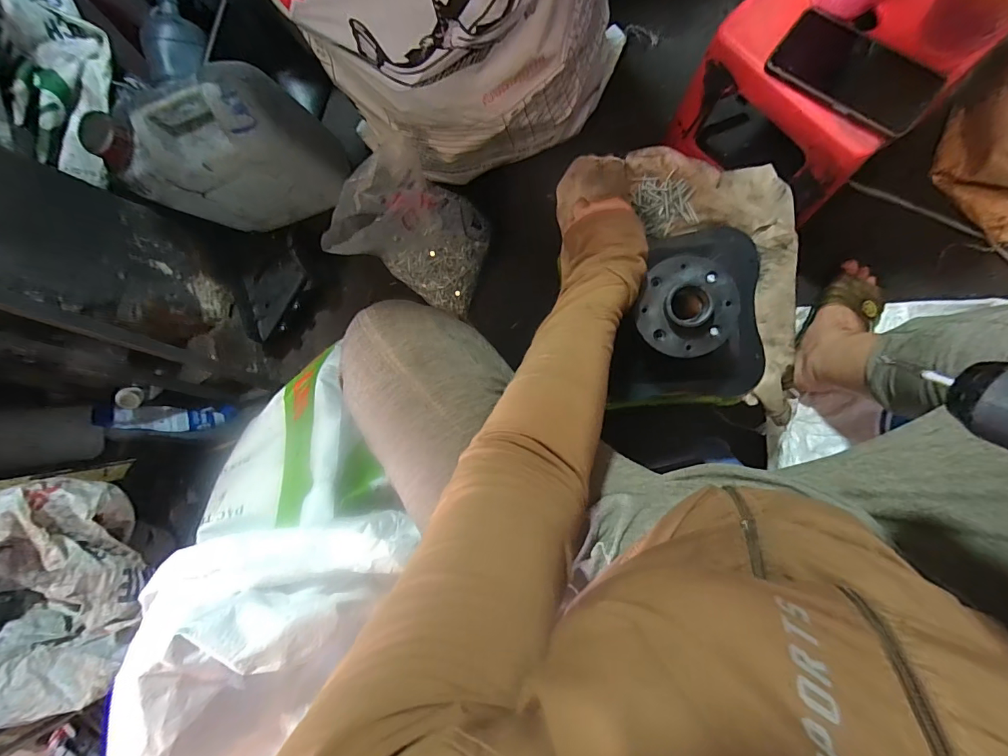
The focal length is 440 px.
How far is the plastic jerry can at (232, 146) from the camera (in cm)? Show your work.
Edges: (83, 116), (337, 200)
True span ≈ 41.8 cm
Apparent span = √((337 - 83)² + (200 - 116)²) = 268 px
Depth = focal length · true span / apparent span = 440 · 41.8 / 268 = 68.6 cm
